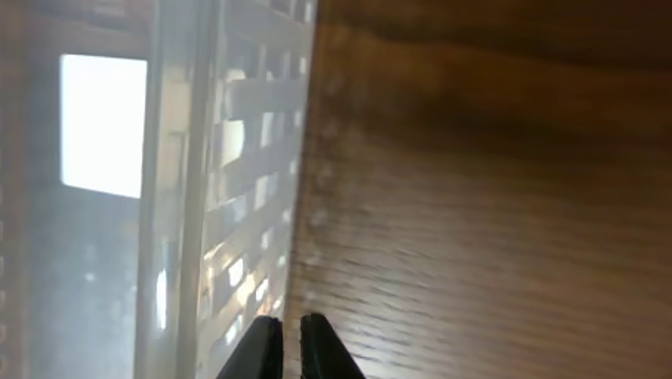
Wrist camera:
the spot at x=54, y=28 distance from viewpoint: 6.2 inches
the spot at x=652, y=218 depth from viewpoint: 5.2 inches
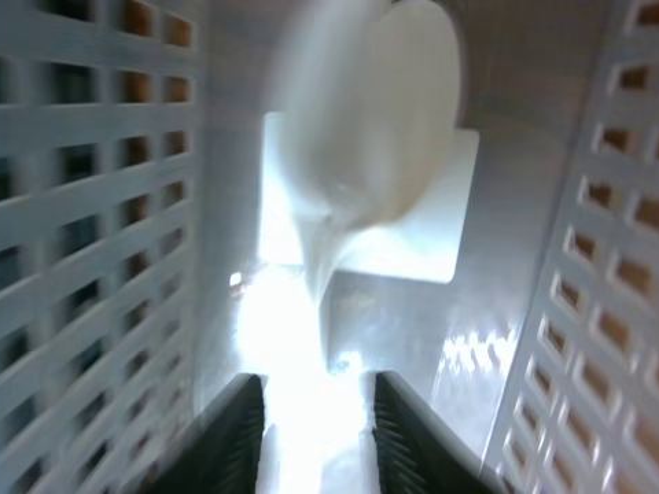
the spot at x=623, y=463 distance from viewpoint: 3.6 inches
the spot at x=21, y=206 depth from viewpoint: 2.6 inches
